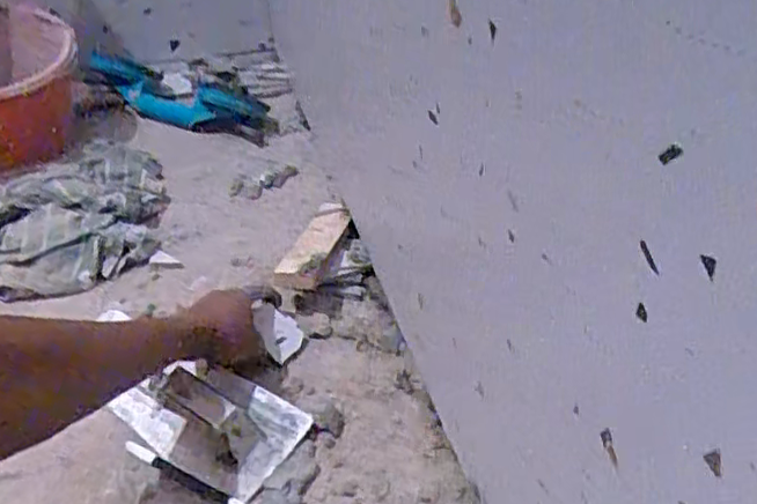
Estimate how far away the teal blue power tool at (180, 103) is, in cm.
113.7
